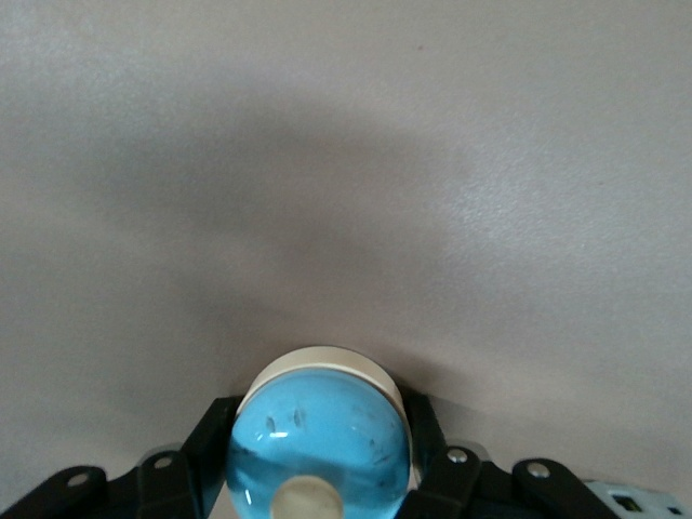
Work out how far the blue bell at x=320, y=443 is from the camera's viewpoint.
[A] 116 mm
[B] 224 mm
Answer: [A] 116 mm
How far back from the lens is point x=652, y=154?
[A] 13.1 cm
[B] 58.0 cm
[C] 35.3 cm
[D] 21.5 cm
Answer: [A] 13.1 cm
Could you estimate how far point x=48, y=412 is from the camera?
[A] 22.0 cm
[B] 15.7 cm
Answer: [B] 15.7 cm
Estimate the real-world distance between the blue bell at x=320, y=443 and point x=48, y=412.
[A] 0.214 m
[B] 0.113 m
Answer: [B] 0.113 m
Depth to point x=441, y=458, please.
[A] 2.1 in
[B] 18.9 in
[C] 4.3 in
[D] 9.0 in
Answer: [C] 4.3 in
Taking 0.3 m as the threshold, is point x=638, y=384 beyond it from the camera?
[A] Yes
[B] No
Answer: [B] No
